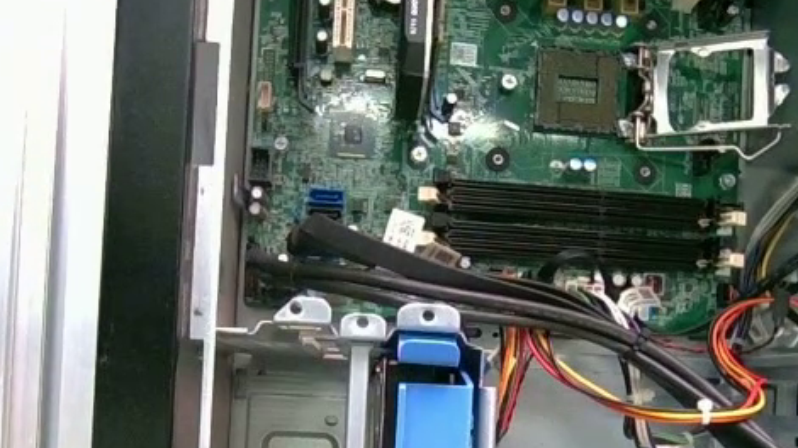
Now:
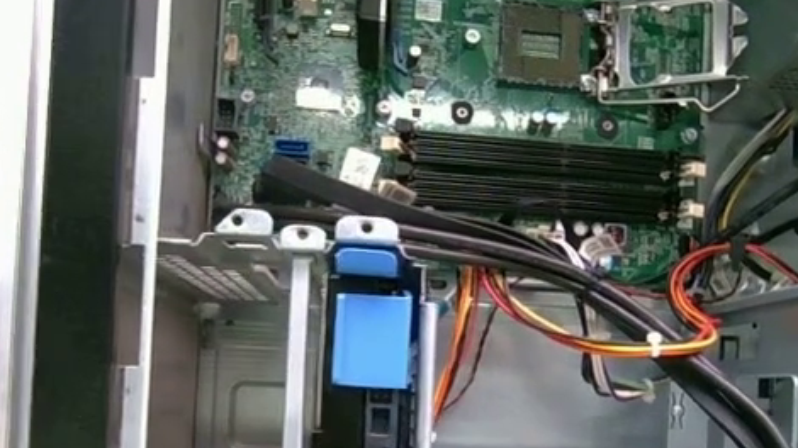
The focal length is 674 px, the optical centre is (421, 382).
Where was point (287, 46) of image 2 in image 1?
[321, 92]
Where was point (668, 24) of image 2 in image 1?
[705, 68]
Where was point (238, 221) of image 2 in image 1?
[297, 309]
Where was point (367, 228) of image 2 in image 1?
[428, 315]
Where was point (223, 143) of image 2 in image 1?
[257, 193]
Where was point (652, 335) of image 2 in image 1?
[703, 401]
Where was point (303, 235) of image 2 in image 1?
[363, 323]
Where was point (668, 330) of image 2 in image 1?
[716, 393]
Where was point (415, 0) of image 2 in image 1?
[450, 45]
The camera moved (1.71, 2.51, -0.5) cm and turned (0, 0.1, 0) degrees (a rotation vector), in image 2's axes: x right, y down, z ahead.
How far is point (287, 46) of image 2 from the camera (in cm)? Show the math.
In image 1: (321, 92)
Lens distortion: small
Without the rotation = (321, 92) rotated by (0, -0.1, 0) degrees = (320, 92)
Shift in y = 92 − 46 = 46 px
Pixels from centre = 92 − 382 = -290 px
Depth = (focal length × move down − pixels from centre × move ahead) ÷ shift = (674 × 2.51 − (-290) × (-0.5)) ÷ 46 = (1691.74 − 145) ÷ 46 = 1546.74 ÷ 46 = 33.6 cm
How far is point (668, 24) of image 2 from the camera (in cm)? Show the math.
In image 1: (705, 68)
Lens distortion: small
Without the rotation = (705, 68) rotated by (0, -0.1, 0) degrees = (704, 68)
Shift in y = 68 − 24 = 44 px
Pixels from centre = 68 − 382 = -314 px
Depth = (focal length × move down − pixels from centre × move ahead) ÷ shift = (674 × 2.51 − (-314) × (-0.5)) ÷ 44 = (1691.74 − 157) ÷ 44 = 1534.74 ÷ 44 = 34.9 cm
